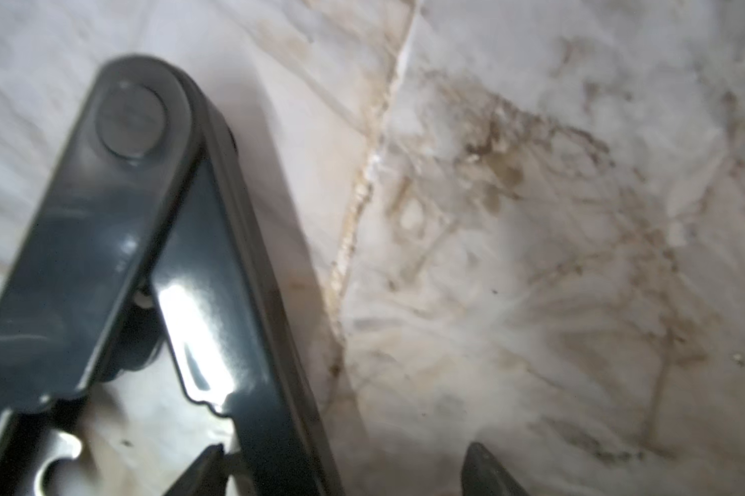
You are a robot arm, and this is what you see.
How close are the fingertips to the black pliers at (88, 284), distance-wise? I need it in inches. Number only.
3.1

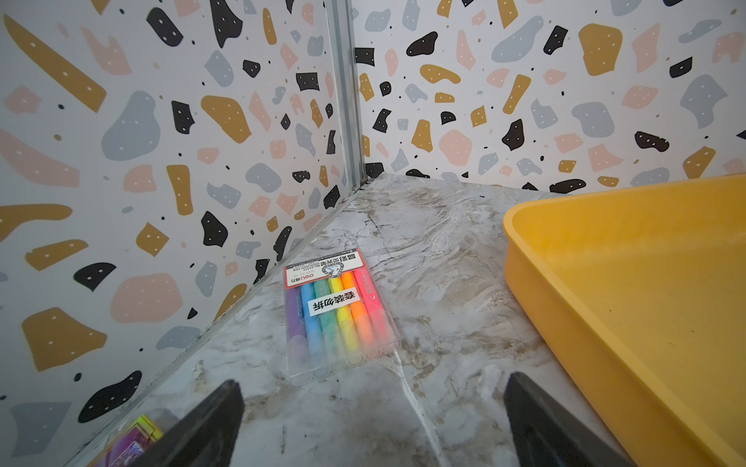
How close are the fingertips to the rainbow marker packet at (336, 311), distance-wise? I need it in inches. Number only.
6.2

